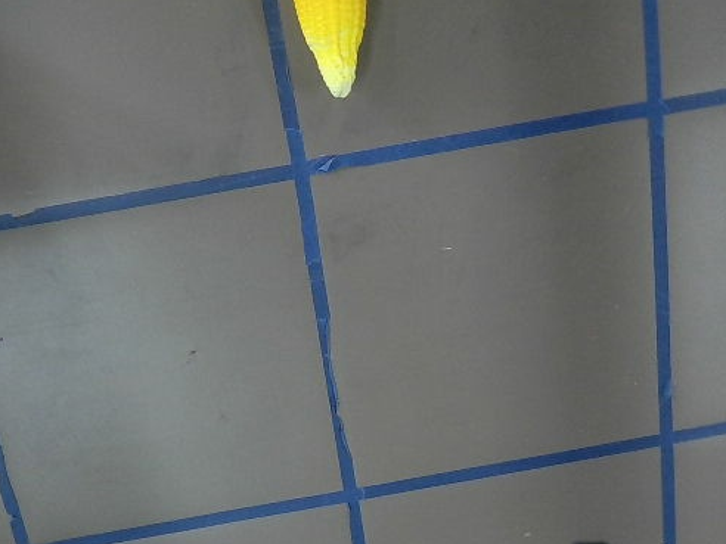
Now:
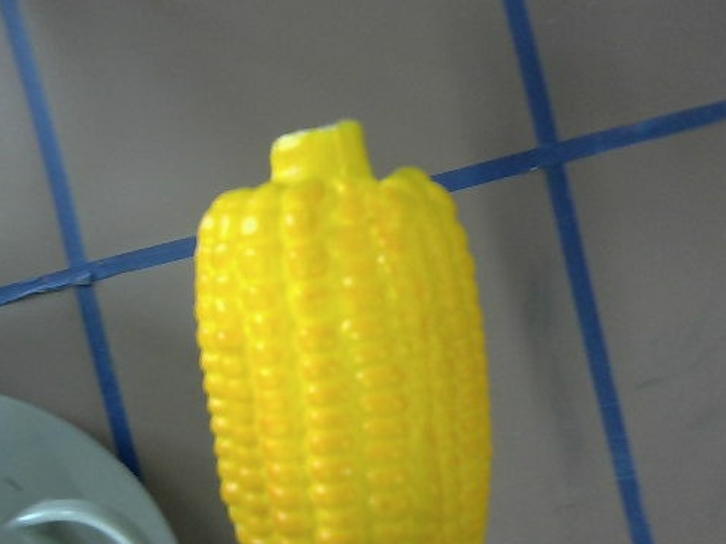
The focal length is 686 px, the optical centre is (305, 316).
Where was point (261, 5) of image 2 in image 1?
out of view
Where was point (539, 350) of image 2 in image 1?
out of view
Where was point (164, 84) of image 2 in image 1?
out of view
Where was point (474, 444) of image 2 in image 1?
moved
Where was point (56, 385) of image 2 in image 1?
out of view
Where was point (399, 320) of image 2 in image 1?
out of view
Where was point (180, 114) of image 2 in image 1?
out of view
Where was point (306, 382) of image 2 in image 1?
out of view
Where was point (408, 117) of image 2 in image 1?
out of view
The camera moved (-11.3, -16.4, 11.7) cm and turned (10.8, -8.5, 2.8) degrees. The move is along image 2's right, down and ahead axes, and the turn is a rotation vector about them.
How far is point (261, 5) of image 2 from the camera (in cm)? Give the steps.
In image 1: out of view, so can't triangulate
Depth ~ 33.1 cm
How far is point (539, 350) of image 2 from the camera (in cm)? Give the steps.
In image 1: out of view, so can't triangulate
Depth ~ 33.0 cm
